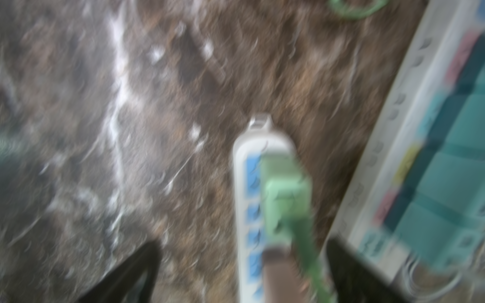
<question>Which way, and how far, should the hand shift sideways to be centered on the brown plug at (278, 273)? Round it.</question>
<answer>3 cm right, approximately.</answer>
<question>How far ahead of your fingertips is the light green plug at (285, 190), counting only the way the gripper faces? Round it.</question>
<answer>It's 1 cm.</answer>
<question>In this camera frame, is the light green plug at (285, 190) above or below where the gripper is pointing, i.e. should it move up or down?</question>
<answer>It's up.</answer>
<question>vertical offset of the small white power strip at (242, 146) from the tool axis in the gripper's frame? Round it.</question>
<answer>3 cm up in the tool frame.</answer>
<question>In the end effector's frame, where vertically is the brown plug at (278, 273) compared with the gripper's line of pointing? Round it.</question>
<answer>Offset is 6 cm down.</answer>
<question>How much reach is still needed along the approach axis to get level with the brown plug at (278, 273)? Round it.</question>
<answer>Around 2 cm to go.</answer>
